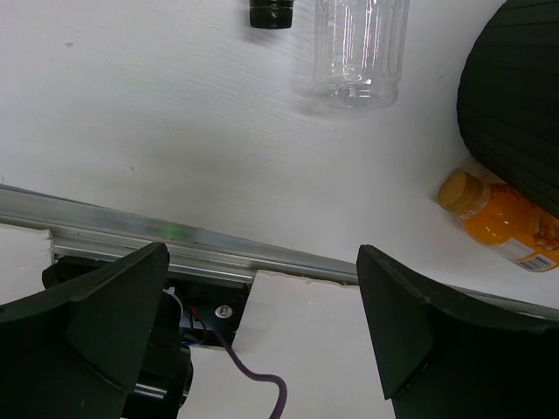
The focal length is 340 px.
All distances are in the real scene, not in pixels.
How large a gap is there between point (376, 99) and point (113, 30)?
7.94 inches

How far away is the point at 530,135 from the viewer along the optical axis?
0.224m

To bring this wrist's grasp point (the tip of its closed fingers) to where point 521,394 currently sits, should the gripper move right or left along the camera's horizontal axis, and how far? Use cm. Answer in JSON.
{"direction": "right", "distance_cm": 4.6}

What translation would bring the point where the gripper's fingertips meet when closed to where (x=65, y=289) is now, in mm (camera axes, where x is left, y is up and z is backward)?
(51, -4, 57)

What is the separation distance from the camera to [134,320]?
0.383 feet

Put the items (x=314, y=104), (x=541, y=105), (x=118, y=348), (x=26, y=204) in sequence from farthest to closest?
(x=26, y=204), (x=314, y=104), (x=541, y=105), (x=118, y=348)

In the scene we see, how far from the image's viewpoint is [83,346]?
0.283ft

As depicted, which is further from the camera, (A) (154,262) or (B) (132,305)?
(A) (154,262)

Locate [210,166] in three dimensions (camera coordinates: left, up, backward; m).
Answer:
(0.056, 0.042, -0.312)

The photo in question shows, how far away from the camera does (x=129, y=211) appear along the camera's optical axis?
32.7 cm

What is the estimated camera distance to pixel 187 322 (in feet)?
1.295

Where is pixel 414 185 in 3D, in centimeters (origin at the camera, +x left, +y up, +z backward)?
(-14.2, 2.7, -34.2)

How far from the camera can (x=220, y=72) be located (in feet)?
0.904

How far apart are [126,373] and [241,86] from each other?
0.233 m

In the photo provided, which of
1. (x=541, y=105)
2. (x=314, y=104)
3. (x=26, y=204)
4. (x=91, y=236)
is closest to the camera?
(x=541, y=105)

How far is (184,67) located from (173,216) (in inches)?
5.41

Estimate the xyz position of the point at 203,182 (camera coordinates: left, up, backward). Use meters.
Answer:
(0.065, 0.028, -0.320)

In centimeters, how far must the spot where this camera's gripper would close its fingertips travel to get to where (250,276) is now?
23.8

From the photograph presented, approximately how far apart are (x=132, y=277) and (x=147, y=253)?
1.5 cm

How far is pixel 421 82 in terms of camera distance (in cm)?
29.3

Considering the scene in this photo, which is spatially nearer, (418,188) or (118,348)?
(118,348)

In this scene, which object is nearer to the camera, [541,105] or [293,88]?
[541,105]

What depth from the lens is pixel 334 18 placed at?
0.247 meters

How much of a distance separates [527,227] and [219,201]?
28.1 cm

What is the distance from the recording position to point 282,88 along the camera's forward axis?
0.938 feet

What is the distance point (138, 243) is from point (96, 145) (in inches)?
4.41

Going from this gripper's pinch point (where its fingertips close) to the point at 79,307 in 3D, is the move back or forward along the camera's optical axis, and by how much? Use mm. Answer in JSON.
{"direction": "back", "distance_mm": 65}
